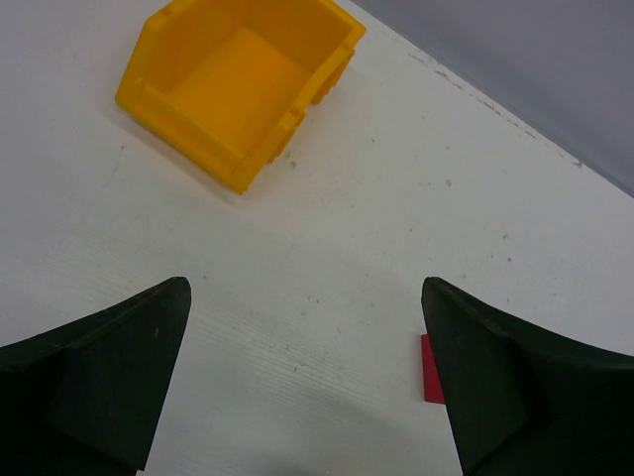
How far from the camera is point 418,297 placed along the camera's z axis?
1.218ft

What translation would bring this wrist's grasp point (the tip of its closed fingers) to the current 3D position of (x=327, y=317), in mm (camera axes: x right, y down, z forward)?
(12, 41, 183)

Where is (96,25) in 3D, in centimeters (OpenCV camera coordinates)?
(-19.7, -18.7, 33.1)

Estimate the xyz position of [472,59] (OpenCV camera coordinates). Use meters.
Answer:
(0.196, -0.238, 0.503)

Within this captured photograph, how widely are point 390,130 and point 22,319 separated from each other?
0.36m

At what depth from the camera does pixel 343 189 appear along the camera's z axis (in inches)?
14.81

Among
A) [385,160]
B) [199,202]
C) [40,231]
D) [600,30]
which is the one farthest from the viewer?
[600,30]

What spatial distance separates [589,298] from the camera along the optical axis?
18.19 inches

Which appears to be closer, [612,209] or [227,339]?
[227,339]

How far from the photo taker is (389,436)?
322mm

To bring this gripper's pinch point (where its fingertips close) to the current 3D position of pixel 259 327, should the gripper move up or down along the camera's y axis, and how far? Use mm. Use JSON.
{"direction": "down", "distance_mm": 44}

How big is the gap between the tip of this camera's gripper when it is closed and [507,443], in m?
0.08

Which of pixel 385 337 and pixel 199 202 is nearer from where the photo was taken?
pixel 199 202

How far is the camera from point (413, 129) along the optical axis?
17.12 inches

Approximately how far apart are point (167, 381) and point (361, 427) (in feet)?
0.75

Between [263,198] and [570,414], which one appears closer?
[570,414]

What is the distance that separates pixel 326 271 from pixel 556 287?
0.29m

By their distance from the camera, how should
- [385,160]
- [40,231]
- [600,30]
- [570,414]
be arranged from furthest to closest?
[600,30] > [385,160] > [40,231] > [570,414]

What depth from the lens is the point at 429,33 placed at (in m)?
0.49

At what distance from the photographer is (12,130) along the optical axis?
283 millimetres

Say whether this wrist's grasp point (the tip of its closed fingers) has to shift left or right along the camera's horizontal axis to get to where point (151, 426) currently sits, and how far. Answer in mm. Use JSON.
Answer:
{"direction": "left", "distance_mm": 45}

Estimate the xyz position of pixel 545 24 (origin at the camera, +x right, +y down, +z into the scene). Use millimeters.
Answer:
(260, -253, 446)

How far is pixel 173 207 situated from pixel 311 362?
6.60 inches

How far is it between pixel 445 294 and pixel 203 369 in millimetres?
218

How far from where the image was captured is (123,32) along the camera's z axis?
33.9 cm

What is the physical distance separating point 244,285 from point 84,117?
0.605ft

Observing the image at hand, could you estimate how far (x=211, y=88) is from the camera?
1.160 ft
